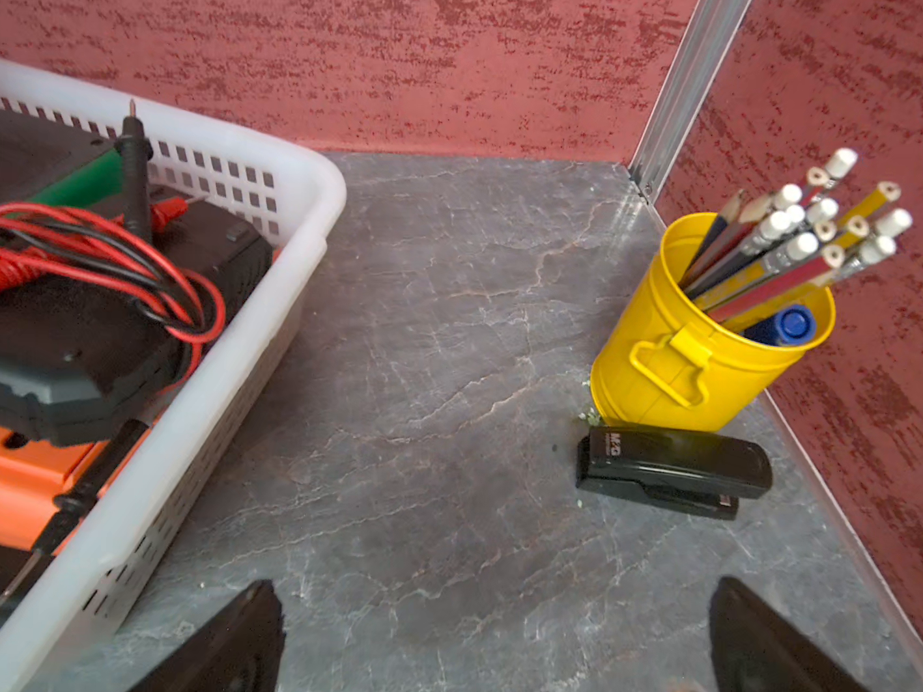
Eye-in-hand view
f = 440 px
To aim the arm at the white basket at column 273, row 181, jog it 126 millimeters to the left and 59 millimeters up.
The distance between the lens and the yellow cup at column 677, row 372 is 231 millimeters.
The side offset from the fingertips to the black stapler at column 690, row 472 works out to 108 millimeters to the right.
Projected onto the approach axis, the distance from the fingertips to the black stapler at column 690, row 472 comes to 128 millimeters.
Projected onto the approach axis, the distance from the fingertips to the white basket at column 273, row 181 comes to 202 millimeters.
The lateral correction needed for the yellow cup at column 677, row 372 is to the right.
